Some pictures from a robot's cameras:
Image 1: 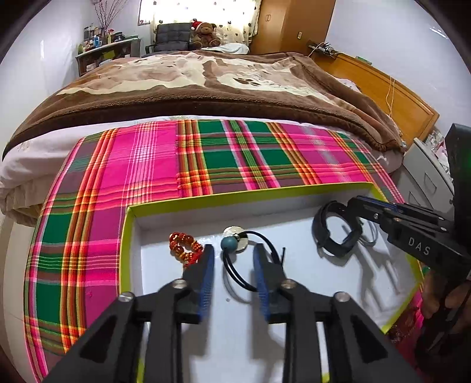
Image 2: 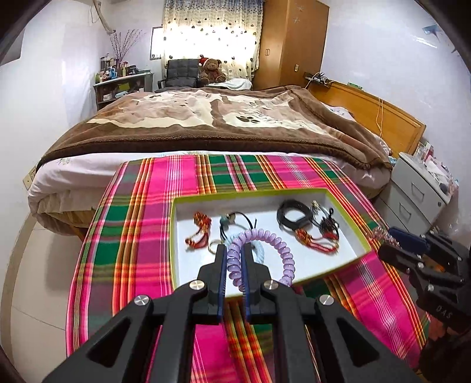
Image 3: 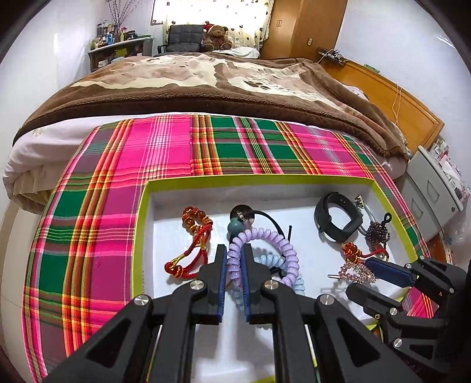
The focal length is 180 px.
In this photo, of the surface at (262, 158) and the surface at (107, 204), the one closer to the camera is the surface at (107, 204).
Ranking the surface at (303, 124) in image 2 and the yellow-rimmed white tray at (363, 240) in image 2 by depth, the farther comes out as the surface at (303, 124) in image 2.
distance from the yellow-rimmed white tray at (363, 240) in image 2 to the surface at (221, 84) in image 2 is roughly 94.7 inches
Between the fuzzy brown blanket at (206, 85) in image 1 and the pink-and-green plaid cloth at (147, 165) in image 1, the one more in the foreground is the pink-and-green plaid cloth.
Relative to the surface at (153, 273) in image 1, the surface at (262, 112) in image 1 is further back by 10.5 inches.
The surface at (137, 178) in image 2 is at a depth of 12.9 inches.
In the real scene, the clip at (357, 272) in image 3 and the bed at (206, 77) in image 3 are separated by 32.8 inches, point to point.
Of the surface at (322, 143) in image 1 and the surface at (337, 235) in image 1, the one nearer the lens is the surface at (337, 235) in image 1.
